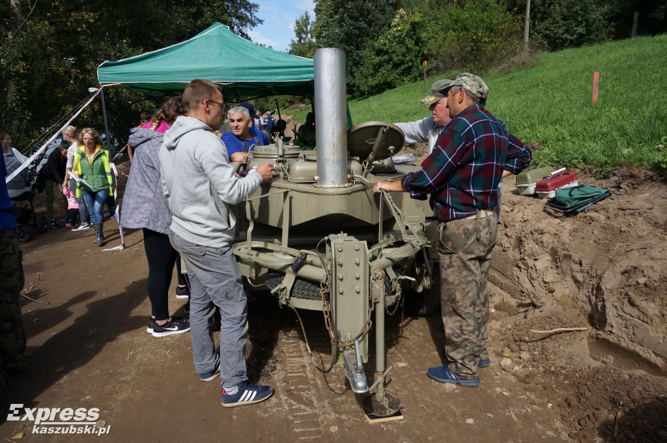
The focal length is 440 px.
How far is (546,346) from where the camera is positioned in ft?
11.4

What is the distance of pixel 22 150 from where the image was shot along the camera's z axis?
33.6ft

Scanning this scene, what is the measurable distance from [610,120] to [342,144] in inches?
172

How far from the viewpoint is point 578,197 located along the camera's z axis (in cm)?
436

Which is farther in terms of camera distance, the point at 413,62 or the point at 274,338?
the point at 413,62

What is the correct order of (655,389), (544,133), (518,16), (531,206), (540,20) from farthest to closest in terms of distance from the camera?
(540,20), (518,16), (544,133), (531,206), (655,389)

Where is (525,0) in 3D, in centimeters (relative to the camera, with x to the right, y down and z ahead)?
(1493, -1710, 3447)

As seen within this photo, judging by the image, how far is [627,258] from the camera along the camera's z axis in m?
3.44

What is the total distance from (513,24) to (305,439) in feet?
75.5

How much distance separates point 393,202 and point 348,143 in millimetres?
653

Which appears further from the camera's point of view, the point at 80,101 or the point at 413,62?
the point at 413,62

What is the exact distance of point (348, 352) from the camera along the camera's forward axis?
2762mm

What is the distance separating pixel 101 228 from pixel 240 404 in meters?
5.20

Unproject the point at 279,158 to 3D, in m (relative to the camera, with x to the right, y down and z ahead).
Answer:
(-0.44, -0.51, 3.59)

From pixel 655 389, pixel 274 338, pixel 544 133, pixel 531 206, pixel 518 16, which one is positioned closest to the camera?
pixel 655 389

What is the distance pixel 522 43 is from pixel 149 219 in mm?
21202

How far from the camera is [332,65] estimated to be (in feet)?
10.1

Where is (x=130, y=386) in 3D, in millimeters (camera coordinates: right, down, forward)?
(-1495, 1217, 3275)

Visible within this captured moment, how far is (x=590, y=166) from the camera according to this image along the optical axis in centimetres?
499

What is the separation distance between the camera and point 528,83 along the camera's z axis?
505 inches

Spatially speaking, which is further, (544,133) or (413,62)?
(413,62)

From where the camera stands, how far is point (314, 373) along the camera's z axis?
3402mm

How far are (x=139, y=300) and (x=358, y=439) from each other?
126 inches
